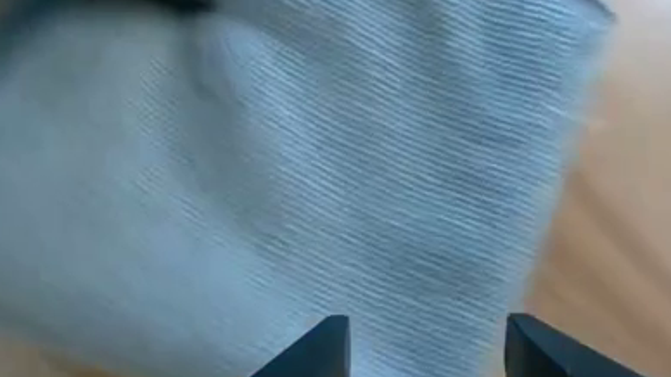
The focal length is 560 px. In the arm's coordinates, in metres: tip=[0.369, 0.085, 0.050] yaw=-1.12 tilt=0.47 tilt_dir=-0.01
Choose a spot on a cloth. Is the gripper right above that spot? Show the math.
Cloth: pixel (196, 180)
Spot straight below the gripper: (374, 318)
Error right in the picture ≈ -0.050 m
Error up in the picture ≈ 0.039 m
Picture right, in the arm's axes = (cos(yaw), sin(yaw)) = (cos(-1.12), sin(-1.12)) = (0.436, -0.900)
Picture up, in the arm's axes = (-sin(yaw), cos(yaw)) = (0.900, 0.436)
Move = error right · picture right + error up · picture up = -0.050 · (0.436, -0.900) + 0.039 · (0.900, 0.436) = (0.013, 0.062) m
Goal = tip + move = (0.369, 0.085) + (0.013, 0.062) = (0.382, 0.147) m
Distance to move = √(0.013² + 0.062²) = 0.063 m
Lined up (within 0.02 m)? 0.063 ≥ 0.02, so no
